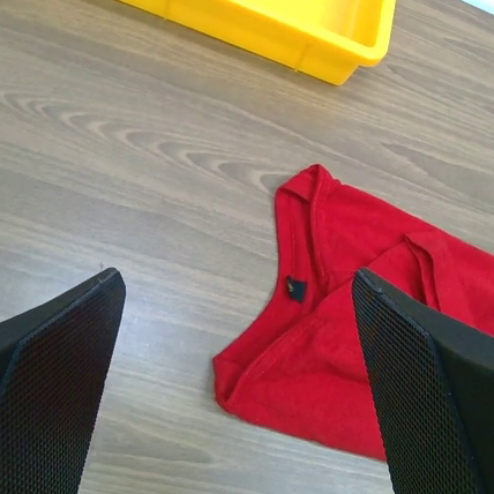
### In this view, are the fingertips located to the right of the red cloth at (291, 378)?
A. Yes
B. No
B

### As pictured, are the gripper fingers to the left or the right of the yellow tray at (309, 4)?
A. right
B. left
B

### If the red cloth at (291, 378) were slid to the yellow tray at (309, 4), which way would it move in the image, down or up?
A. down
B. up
B

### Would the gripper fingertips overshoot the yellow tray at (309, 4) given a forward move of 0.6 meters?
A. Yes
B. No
A

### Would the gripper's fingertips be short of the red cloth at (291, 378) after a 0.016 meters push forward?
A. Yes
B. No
A

